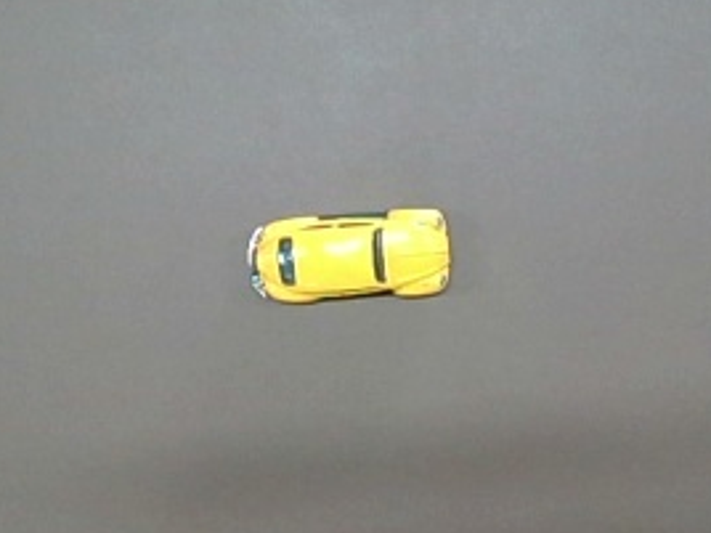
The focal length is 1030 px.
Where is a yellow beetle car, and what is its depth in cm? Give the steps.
Location: (351, 253)
Endpoints: (248, 263), (449, 250)
Span in pixels = sqrt((449 - 248)**2 + (263 - 250)**2) = 201 px
Real span ~ 10.9 cm
Distance from the camera = focal length * real span / span in pixels = 1030 * 10.9 / 201 = 55.9 cm
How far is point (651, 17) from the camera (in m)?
0.560
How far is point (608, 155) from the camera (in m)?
0.569
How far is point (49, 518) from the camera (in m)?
0.604
